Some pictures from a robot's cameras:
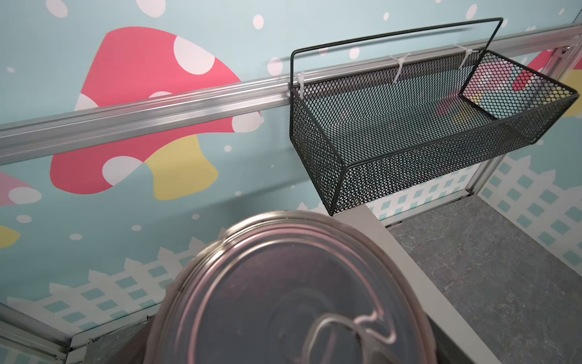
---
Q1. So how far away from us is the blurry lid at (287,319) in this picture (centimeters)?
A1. 7 cm

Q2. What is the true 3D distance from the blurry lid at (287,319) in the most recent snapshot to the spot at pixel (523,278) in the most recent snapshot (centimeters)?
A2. 76 cm

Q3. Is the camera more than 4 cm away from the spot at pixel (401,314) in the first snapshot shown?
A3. yes

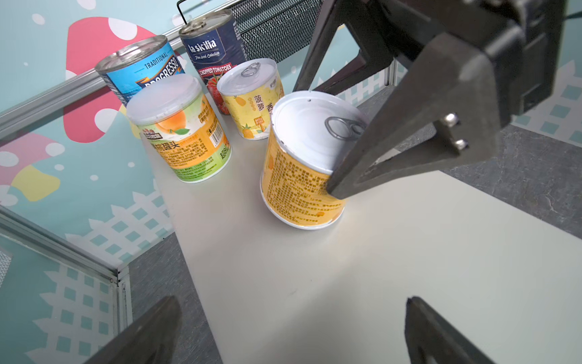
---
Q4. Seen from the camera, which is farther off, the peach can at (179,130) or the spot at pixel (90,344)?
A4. the spot at pixel (90,344)

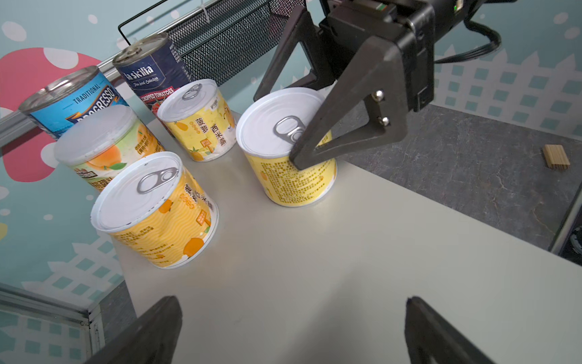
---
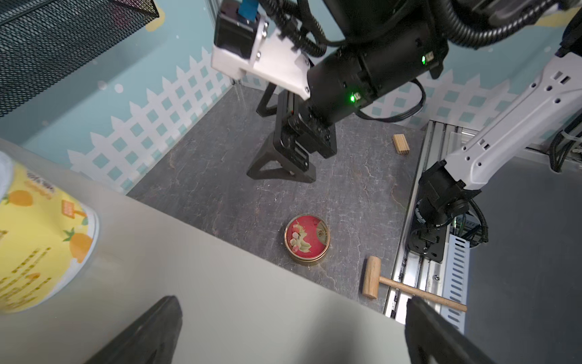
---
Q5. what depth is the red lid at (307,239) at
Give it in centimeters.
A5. 48 cm

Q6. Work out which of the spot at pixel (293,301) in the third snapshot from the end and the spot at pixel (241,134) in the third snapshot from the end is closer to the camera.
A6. the spot at pixel (293,301) in the third snapshot from the end

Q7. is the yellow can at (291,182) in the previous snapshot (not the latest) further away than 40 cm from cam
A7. no

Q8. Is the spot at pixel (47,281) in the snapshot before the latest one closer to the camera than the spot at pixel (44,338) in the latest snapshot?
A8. no

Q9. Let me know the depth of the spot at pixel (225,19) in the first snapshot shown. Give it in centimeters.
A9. 27 cm

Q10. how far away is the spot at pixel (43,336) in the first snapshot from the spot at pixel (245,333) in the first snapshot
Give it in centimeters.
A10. 65 cm

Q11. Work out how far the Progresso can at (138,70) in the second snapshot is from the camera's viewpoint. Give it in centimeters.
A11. 24 cm

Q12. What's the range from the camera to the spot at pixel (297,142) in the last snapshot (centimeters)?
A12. 22 cm

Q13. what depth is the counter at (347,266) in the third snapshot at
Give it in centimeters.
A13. 16 cm

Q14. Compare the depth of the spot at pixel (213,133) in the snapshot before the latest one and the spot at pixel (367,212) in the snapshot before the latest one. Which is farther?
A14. the spot at pixel (213,133) in the snapshot before the latest one

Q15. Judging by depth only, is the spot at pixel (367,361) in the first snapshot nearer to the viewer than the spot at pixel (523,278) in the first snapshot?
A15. yes

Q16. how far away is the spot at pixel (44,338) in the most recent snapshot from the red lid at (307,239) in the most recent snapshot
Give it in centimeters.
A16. 39 cm

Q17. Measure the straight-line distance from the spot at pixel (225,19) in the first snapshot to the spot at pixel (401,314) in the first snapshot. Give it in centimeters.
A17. 32 cm

